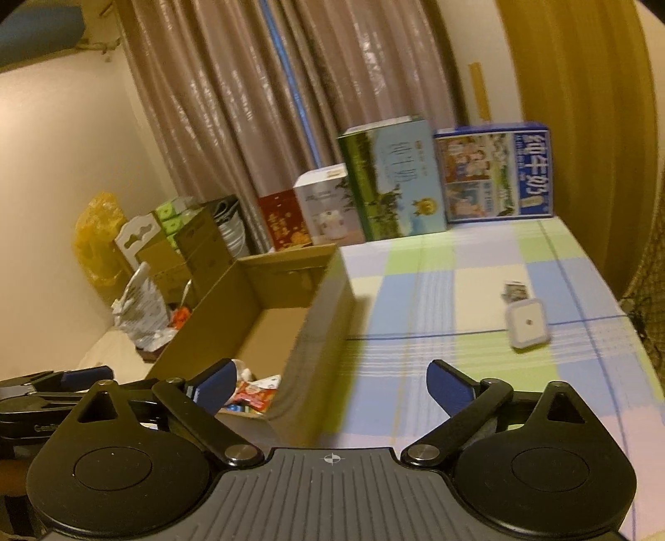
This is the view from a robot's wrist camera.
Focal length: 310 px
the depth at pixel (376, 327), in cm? About 52.2 centimetres.
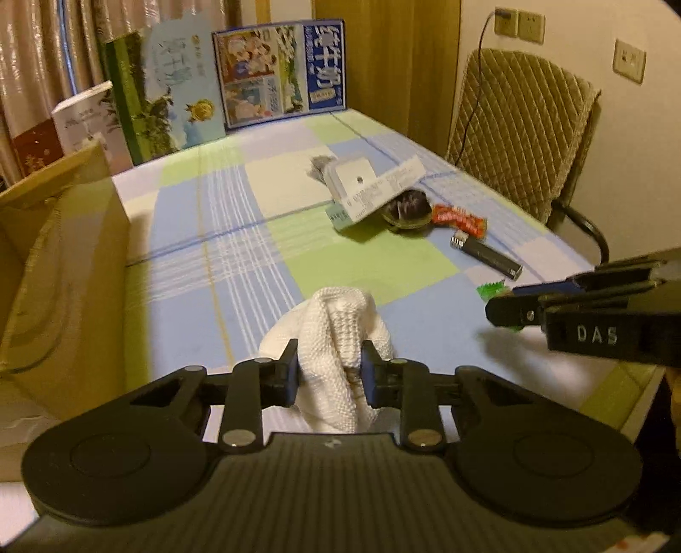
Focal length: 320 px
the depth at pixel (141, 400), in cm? About 7.1 centimetres.
